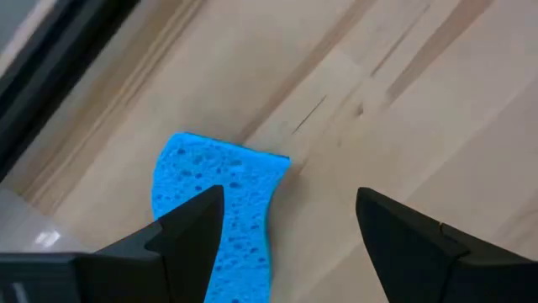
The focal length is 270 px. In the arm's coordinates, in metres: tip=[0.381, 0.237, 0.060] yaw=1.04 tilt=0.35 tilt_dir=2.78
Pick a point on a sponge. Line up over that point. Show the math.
Sponge: pixel (242, 214)
Where the gripper would land: (294, 187)
Offset right in the image: about -0.026 m
Offset up in the image: about -0.012 m
Image right, in the arm's axes = (cos(yaw), sin(yaw)) = (cos(1.04), sin(1.04)) = (0.506, 0.862)
Image up, in the arm's axes = (-sin(yaw), cos(yaw)) = (-0.862, 0.506)
Move = offset right * image right + offset up * image up = -0.026 * (0.506, 0.862) + (-0.012) * (-0.862, 0.506) = (-0.003, -0.028) m
Goal = tip + move = (0.381, 0.237) + (-0.003, -0.028) = (0.378, 0.209) m
Distance to move = sqrt((-0.003)^2 + (-0.028)^2) = 0.028 m
Lined up to begin with (within 0.02 m)? 0.028 >= 0.02, so no
